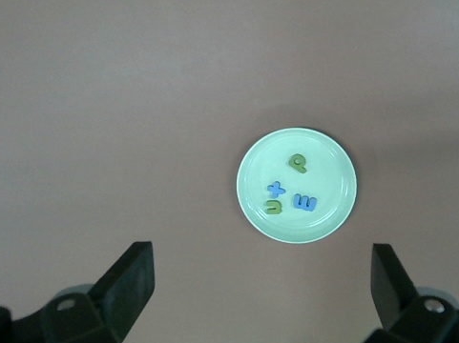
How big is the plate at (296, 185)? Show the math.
True size ≈ 19.9 cm
Edge pixels: (237, 185), (356, 185)
Apparent size = 356 − 237 = 119 px
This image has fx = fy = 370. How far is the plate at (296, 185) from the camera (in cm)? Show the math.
Distance = focal length × true size ÷ apparent size = 370 × 19.9 ÷ 119 = 61.9 cm
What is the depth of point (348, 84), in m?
0.61
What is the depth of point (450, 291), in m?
0.66
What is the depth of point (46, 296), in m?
0.69
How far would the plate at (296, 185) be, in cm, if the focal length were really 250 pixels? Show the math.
Distance = focal length × true size ÷ apparent size = 250 × 19.9 ÷ 119 = 41.8 cm
